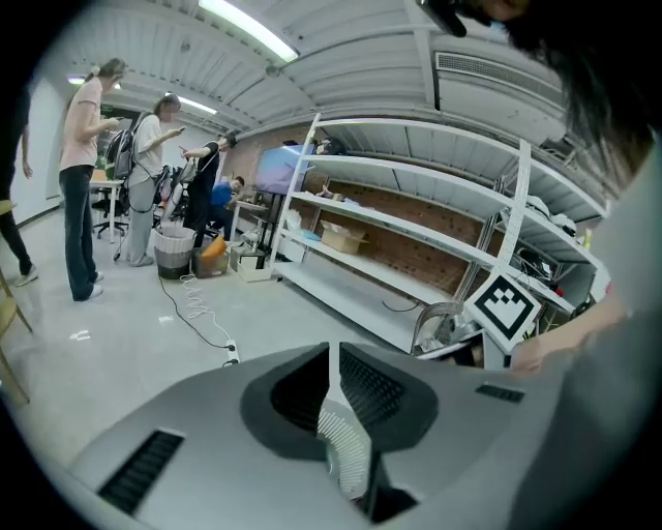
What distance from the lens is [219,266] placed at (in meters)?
1.43

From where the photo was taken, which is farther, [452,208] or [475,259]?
[452,208]

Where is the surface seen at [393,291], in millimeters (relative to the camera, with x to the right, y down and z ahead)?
(727, 280, 1749)

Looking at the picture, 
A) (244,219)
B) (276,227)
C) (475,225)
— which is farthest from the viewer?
(244,219)

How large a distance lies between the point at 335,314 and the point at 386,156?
1.92 m

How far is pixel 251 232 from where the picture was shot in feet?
7.44

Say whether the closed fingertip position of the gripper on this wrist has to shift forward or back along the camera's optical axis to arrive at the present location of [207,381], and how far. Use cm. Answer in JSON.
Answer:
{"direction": "back", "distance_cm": 5.5}

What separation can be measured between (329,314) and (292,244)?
1.39 m

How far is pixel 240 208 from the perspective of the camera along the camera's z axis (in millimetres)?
3298

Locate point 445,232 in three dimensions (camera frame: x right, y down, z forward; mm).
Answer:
(1196, -372, 1411)

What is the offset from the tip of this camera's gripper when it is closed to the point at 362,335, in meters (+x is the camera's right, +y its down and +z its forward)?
(0.276, 0.575, 1.242)

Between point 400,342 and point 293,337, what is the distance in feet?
2.78

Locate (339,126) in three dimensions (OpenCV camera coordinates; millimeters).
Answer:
(84, -1468, 1296)

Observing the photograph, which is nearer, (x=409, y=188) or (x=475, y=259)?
(x=475, y=259)

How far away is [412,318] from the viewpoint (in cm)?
159.0

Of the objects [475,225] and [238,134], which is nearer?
[475,225]

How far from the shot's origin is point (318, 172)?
215.4cm

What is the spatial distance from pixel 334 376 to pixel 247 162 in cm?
450.4

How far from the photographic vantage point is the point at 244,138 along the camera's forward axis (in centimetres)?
328.4

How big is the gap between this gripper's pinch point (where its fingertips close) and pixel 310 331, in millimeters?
1197

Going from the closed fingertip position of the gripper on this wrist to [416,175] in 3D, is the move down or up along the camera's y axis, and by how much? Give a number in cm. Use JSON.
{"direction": "up", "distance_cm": 79.6}

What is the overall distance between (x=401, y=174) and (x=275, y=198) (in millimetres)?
2014

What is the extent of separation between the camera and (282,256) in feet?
8.47

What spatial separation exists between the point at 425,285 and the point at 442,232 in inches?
23.71

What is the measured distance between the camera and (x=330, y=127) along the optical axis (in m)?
1.36

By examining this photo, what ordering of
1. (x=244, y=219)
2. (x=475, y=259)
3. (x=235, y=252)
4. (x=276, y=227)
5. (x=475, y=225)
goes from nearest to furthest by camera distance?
(x=475, y=259)
(x=475, y=225)
(x=235, y=252)
(x=276, y=227)
(x=244, y=219)

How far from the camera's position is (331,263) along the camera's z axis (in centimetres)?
212.6
